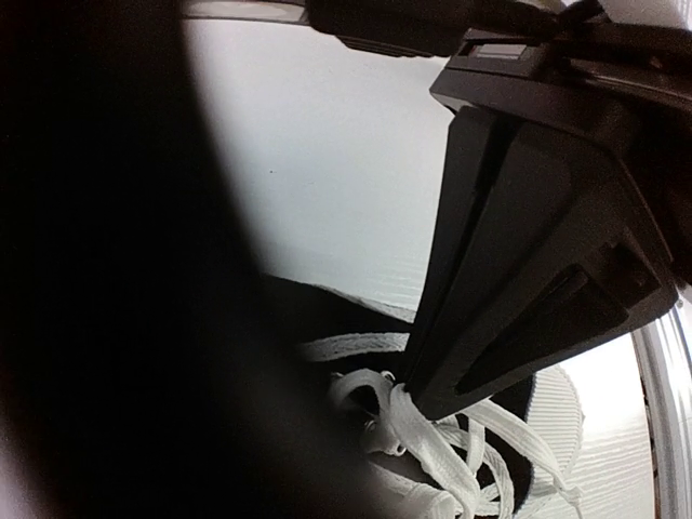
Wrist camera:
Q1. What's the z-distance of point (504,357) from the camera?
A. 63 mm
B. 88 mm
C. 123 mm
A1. B. 88 mm

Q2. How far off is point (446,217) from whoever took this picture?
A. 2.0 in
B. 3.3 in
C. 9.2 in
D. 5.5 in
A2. B. 3.3 in

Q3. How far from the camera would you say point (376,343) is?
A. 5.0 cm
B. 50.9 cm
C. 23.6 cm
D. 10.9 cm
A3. D. 10.9 cm

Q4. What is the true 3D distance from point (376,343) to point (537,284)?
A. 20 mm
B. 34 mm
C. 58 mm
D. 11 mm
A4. C. 58 mm

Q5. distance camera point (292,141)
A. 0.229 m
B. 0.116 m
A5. A. 0.229 m

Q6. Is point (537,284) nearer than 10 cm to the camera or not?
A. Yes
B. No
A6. A. Yes

